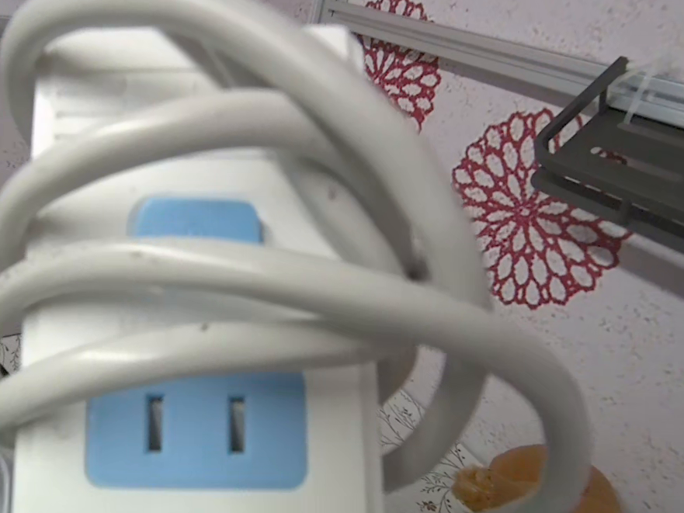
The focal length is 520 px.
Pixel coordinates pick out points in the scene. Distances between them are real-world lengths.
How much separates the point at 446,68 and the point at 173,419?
2.406 feet

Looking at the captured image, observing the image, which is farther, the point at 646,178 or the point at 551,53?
the point at 551,53

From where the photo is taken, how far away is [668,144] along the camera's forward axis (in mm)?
551

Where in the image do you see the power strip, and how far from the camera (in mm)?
[196, 465], 71 mm

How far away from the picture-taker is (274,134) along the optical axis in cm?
7.1

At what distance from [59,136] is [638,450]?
68.9 centimetres

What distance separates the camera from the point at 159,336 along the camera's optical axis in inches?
2.66

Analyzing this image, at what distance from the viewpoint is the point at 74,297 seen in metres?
0.071

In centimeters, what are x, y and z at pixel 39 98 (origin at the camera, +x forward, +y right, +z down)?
(7.7, -4.8, -2.4)

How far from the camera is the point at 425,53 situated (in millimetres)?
766

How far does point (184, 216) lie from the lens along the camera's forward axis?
0.251 ft

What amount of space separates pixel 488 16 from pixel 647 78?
200 millimetres

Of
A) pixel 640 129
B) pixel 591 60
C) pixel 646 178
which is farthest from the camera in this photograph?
pixel 591 60

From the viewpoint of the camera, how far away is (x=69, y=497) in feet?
0.212

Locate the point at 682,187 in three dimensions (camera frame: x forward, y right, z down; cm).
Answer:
(52.0, 26.1, -4.8)

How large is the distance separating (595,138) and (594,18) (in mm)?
129

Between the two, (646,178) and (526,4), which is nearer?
(646,178)

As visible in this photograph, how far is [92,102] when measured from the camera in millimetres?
79
